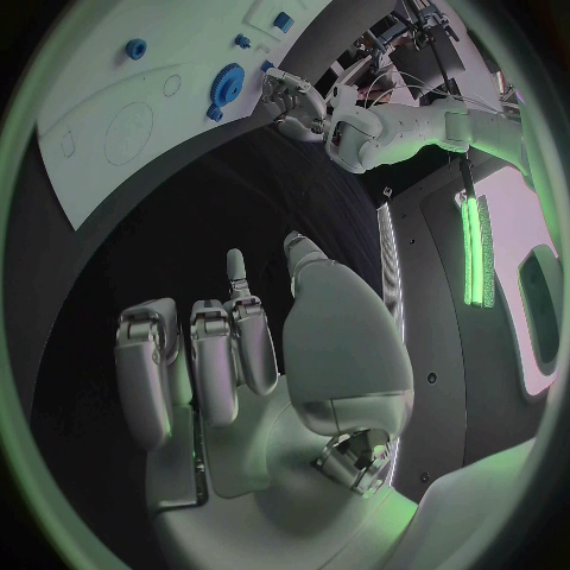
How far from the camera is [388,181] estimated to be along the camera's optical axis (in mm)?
2313

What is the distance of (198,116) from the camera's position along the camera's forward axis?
18.0 centimetres

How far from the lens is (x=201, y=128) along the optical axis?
0.207m

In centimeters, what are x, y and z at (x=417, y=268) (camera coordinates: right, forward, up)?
(163.6, 149.0, 14.9)

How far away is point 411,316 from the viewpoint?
134.6 centimetres

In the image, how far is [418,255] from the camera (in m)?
1.535

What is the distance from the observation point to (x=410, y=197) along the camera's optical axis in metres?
2.024

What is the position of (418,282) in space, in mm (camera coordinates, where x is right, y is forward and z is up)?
(1576, 1419, 24)

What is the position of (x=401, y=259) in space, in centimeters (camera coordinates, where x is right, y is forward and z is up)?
(162.5, 176.1, 26.8)

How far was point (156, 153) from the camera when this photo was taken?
15.9 cm

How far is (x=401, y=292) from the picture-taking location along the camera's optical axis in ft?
5.153

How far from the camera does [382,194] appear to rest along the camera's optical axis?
253.9cm
